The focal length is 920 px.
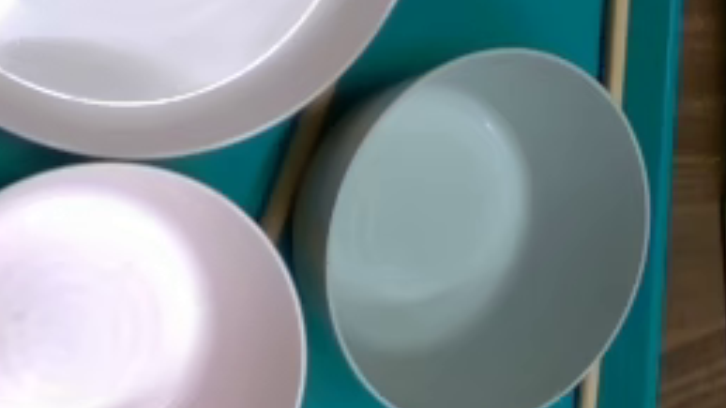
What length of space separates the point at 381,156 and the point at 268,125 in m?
0.050

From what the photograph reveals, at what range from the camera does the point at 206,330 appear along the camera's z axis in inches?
11.48

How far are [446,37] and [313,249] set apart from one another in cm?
9.5

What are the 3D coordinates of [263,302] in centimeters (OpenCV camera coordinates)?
(-3.0, 2.9, 27.1)

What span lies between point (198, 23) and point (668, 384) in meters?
0.259

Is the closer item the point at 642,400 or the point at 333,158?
the point at 333,158

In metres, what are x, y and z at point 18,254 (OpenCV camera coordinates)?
(-0.103, 0.015, 0.260)

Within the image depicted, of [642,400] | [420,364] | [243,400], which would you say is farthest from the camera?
[642,400]

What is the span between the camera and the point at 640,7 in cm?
36.7

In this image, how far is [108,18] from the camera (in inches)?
10.40

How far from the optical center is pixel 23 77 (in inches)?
9.82

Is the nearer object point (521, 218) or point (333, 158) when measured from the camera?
point (333, 158)

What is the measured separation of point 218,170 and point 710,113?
0.213m

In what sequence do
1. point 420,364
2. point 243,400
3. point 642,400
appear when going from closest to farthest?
point 243,400, point 420,364, point 642,400

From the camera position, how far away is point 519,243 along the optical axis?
0.348 m

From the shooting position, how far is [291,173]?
0.996ft

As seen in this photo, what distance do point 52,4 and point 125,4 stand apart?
0.023m

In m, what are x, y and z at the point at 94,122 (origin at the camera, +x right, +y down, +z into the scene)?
(-0.078, -0.024, 0.258)

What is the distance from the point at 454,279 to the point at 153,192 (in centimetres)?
12.8

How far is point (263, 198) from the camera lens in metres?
0.304

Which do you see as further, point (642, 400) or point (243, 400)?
point (642, 400)

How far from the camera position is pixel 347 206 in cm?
31.3

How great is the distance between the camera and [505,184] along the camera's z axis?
34.4 cm
